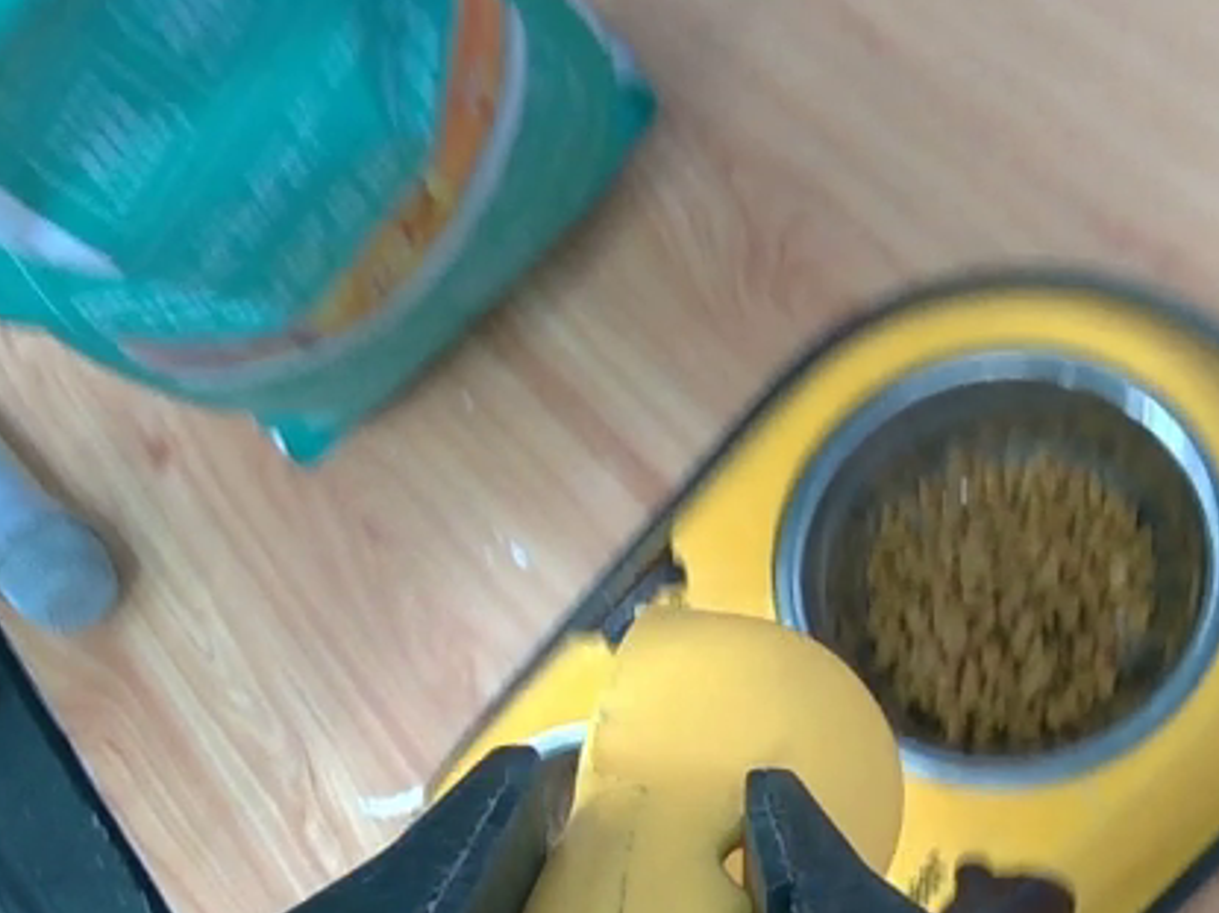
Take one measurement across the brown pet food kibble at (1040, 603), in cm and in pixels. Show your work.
Physical size ~ 8.8 cm
Opposite edges: (867, 597), (1152, 608)
Size in pixels = sqrt((1152 - 867)**2 + (608 - 597)**2) = 285 px
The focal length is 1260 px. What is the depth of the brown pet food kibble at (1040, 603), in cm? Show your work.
Depth = focal length * physical size / size in pixels = 1260 * 8.8 / 285 = 38.9 cm
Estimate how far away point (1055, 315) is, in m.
0.389
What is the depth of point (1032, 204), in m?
0.435
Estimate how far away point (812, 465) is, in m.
0.403
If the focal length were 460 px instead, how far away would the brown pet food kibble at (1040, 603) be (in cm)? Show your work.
Depth = focal length * physical size / size in pixels = 460 * 8.8 / 285 = 14.2 cm
